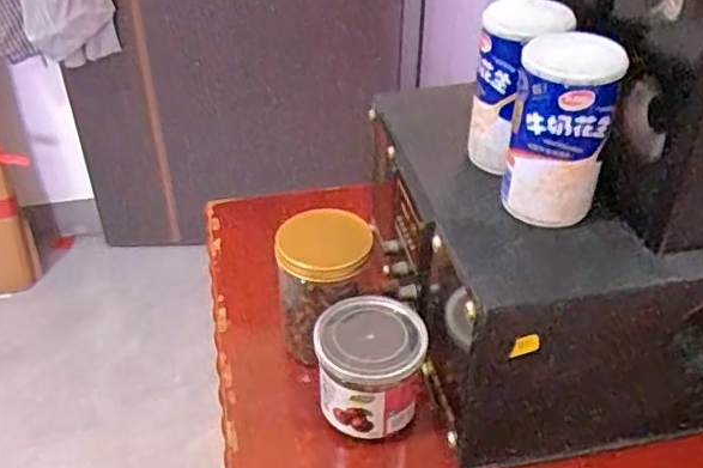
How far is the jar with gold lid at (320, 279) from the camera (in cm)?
62.4
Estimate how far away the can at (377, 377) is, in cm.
58.0
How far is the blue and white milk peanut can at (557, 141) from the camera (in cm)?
50.4
